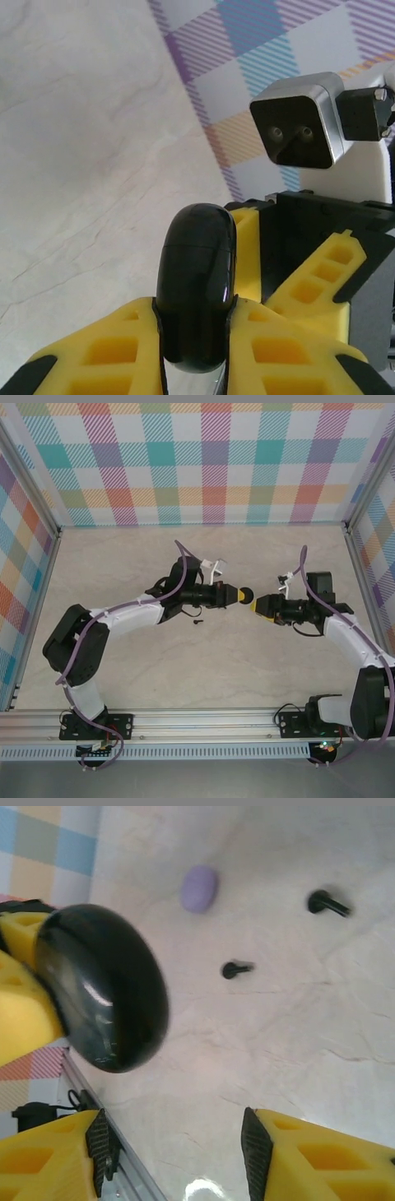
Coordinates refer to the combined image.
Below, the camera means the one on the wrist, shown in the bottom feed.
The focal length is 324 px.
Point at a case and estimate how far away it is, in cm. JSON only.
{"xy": [102, 988], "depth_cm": 7.4}
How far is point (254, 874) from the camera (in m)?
0.290
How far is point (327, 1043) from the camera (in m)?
0.219
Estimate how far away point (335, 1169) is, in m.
0.069
